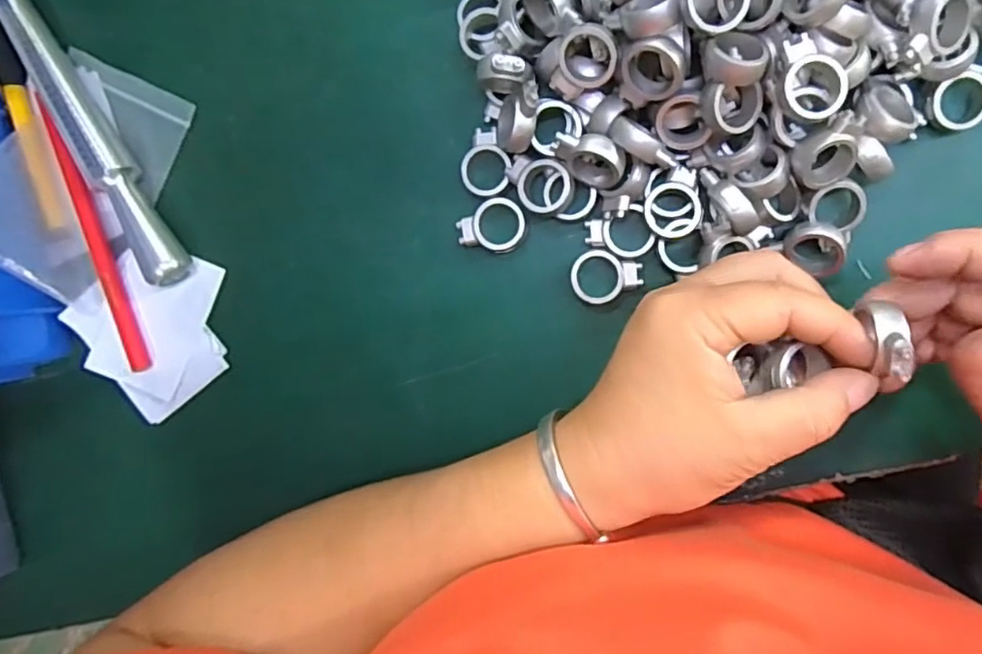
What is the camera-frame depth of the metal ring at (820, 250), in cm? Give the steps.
Edge pixels: (787, 233), (842, 267)
True size across the view ~ 2.9 cm
Size in the image = sqrt((842 - 787)**2 + (267 - 233)**2) = 65 px
Focal length ~ 620 px
Distance from the camera = focal length * true size / size in the image = 620 * 2.9 / 65 = 27.7 cm
